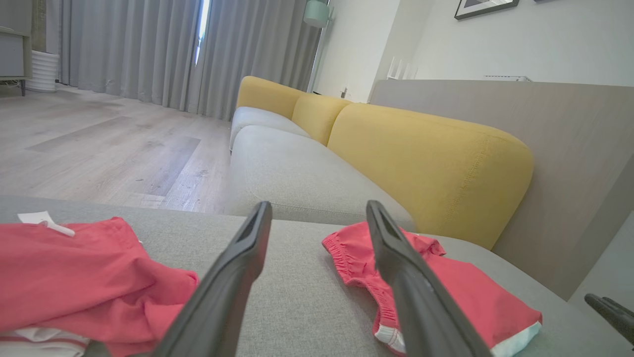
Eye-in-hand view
the surface at (257, 64) depth (from camera): 3.180 m
the surface at (108, 275)/the surface at (519, 202) closer to camera: the surface at (108, 275)
camera-to-surface at (494, 202) distance: 0.750 m
camera-to-surface at (399, 50) distance: 1.783 m
estimated depth of the surface at (440, 306): 0.064 m
the surface at (244, 55) z distance from camera: 3.094 m
